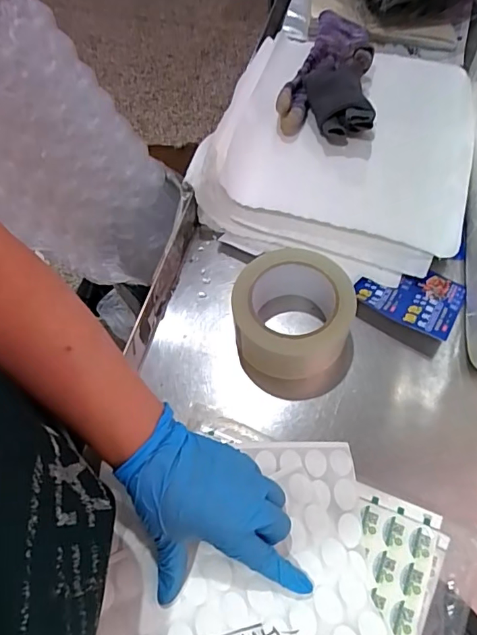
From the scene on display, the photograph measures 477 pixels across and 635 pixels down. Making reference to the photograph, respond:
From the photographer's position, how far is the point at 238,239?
0.535 metres

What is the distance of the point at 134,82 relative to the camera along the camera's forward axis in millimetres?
1960

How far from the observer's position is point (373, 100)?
551mm

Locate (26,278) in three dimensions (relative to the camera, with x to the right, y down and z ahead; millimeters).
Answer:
(-138, -26, 321)

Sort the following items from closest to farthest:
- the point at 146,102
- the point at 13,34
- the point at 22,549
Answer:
the point at 22,549 → the point at 13,34 → the point at 146,102

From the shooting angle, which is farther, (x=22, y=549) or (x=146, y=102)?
(x=146, y=102)

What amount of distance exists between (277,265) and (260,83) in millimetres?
227

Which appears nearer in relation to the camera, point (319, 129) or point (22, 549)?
point (22, 549)

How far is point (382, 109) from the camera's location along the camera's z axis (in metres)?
0.549

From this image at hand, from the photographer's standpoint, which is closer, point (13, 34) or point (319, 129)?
point (13, 34)

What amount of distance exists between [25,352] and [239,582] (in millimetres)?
226

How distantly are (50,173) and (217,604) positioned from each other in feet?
1.325

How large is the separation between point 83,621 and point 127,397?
0.419ft

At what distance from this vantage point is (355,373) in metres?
0.464

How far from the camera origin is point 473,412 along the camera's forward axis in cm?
44.2

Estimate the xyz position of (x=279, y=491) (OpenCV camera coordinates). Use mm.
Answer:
(31, 132, 362)

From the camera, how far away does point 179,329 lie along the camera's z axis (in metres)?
0.506

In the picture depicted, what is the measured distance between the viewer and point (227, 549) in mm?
323

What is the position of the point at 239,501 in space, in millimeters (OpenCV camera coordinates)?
(1, 128, 332)

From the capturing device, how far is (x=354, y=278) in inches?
19.96

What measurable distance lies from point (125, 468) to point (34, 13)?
388mm

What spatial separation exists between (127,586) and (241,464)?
12.4cm

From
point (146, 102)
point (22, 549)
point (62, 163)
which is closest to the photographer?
point (22, 549)
